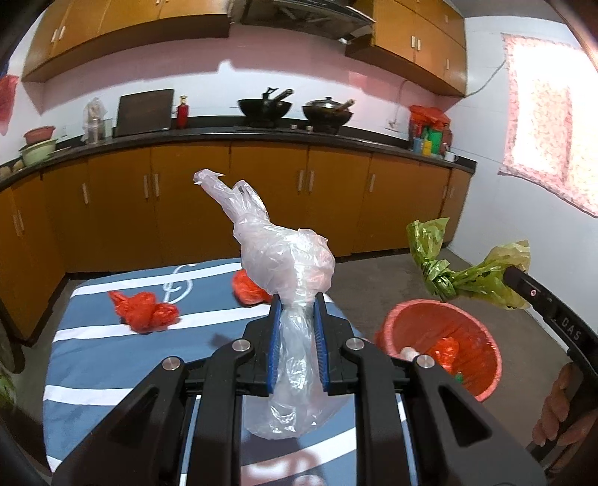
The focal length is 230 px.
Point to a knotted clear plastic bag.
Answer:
[284, 258]

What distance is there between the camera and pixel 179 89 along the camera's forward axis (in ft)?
3.660

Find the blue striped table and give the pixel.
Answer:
[112, 366]

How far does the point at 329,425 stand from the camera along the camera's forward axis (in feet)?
0.698

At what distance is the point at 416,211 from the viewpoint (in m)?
1.471

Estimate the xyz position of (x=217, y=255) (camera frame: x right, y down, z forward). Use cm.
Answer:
(-43.2, 6.9, 116.8)

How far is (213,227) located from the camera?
1.089m

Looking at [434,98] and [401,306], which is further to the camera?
[434,98]

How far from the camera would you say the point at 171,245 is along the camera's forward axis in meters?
1.051

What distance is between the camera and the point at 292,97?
1.382m

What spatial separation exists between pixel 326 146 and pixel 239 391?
1155mm

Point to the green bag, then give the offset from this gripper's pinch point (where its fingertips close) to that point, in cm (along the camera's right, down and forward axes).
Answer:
[449, 277], offset (13.8, -0.3, 4.7)

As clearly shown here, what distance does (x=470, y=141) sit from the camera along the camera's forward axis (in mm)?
1456

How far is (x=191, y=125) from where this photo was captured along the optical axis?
4.110 ft

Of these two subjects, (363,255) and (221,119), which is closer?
(221,119)

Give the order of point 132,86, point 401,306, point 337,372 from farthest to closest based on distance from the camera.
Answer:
point 132,86, point 401,306, point 337,372

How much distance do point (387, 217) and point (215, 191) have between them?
140.2 centimetres

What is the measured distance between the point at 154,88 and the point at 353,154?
4.486 ft

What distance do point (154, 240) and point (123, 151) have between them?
481mm

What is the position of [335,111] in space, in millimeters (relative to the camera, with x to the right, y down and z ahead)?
(209, -749, 1154)
